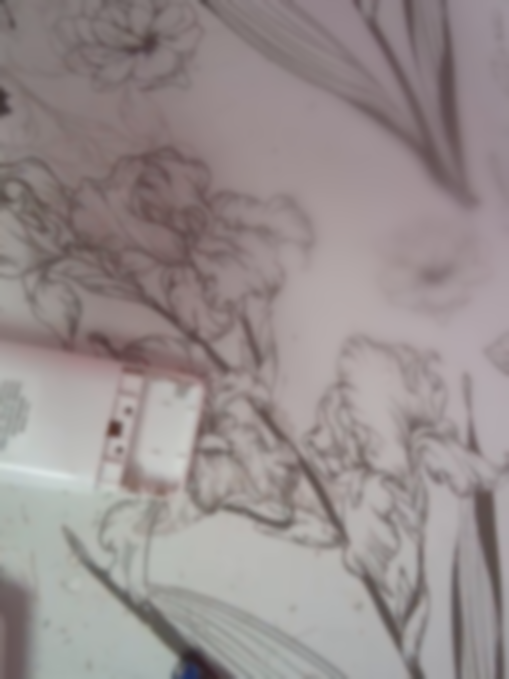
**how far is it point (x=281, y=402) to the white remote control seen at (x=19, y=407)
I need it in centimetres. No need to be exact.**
Straight line: 11 centimeters.

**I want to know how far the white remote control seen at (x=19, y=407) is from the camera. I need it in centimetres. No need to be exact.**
Roughly 17 centimeters from the viewpoint.

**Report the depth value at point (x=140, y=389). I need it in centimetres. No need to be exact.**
About 18 centimeters from the camera.

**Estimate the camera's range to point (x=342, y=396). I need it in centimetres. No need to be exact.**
It's roughly 22 centimeters from the lens.

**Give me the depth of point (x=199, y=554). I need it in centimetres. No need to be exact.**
It's 20 centimeters away.

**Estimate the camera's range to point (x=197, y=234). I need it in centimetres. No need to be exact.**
Somewhere near 21 centimeters.

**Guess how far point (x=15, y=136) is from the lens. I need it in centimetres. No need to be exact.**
Maybe 19 centimeters.

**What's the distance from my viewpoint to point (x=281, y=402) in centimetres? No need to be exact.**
Roughly 22 centimeters from the viewpoint.

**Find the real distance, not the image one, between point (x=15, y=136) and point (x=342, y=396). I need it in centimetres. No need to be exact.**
Somewhere around 18 centimeters.

